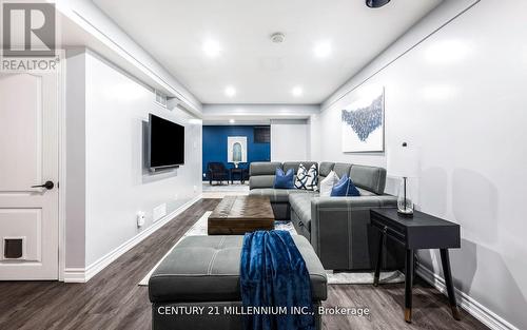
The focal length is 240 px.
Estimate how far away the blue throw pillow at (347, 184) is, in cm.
261.5
